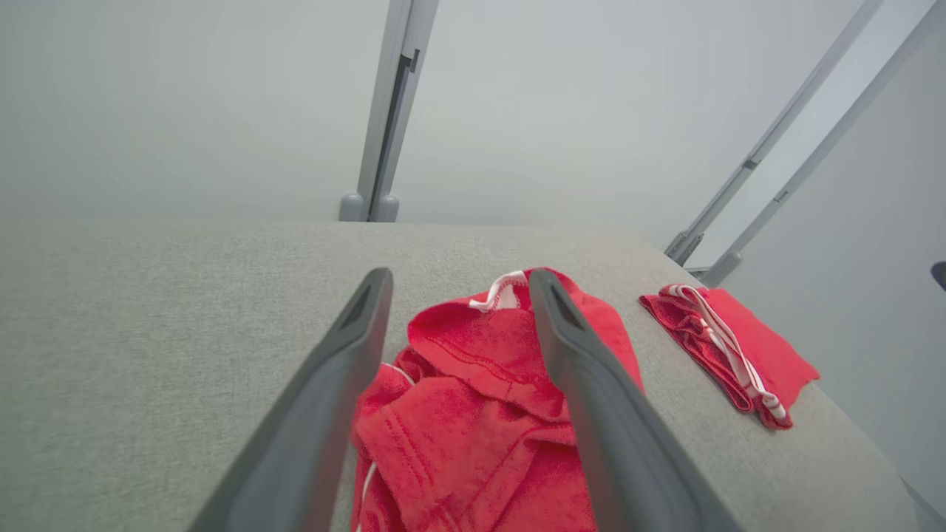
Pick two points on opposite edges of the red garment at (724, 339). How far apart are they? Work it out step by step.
True span: about 17.0 cm
Endpoints: (669, 285), (791, 404)
Span in the image = sqrt((791 - 669)^2 + (404 - 285)^2) = 170 px
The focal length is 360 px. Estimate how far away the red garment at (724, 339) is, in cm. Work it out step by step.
Distance from the camera = focal length * true span / span in the image = 360 * 17.0 / 170 = 36.0 cm
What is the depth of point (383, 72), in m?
0.55
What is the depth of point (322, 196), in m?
0.64
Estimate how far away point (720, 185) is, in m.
1.11
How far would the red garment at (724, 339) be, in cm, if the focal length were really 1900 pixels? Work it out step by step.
Distance from the camera = focal length * true span / span in the image = 1900 * 17.0 / 170 = 190.0 cm
